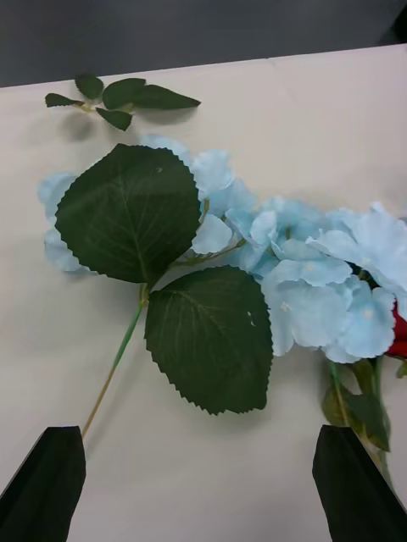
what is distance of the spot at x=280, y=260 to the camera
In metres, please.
0.237 metres
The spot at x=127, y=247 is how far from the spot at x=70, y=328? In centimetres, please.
9.8 centimetres
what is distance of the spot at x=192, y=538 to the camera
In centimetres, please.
22.6 centimetres
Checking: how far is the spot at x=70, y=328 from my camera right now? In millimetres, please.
256 millimetres
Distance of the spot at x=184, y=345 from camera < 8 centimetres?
no
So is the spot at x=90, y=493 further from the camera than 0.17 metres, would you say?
yes
